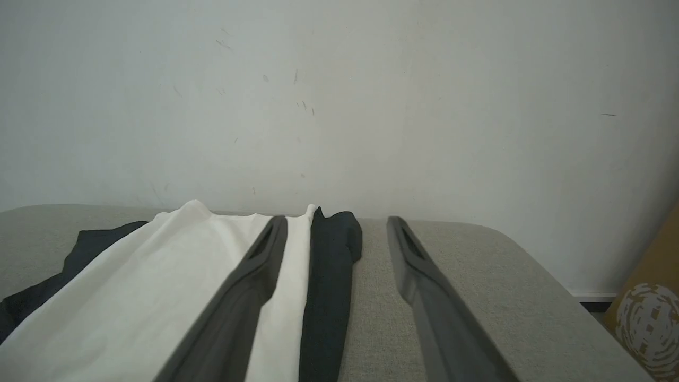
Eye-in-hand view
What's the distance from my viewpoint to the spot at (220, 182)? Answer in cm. 64.5
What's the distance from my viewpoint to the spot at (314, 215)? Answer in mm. 471
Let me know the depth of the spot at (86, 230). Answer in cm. 42.8
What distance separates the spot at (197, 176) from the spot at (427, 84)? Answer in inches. 22.6
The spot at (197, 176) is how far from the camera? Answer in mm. 642
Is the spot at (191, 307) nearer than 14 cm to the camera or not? no
